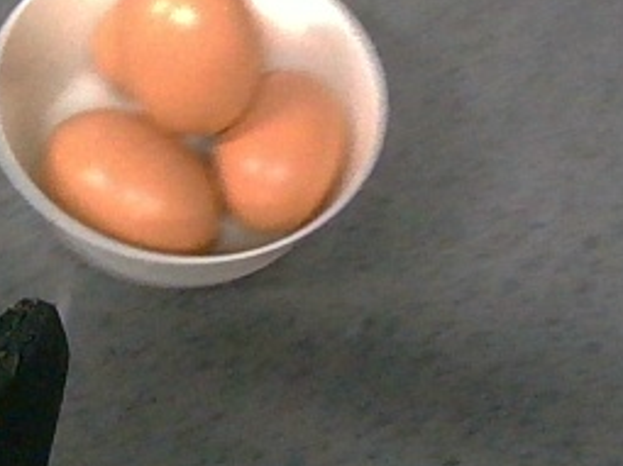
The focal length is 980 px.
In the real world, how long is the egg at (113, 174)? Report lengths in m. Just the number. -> 0.057
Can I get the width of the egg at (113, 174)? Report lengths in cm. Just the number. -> 3.4
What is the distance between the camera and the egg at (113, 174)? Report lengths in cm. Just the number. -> 28.0
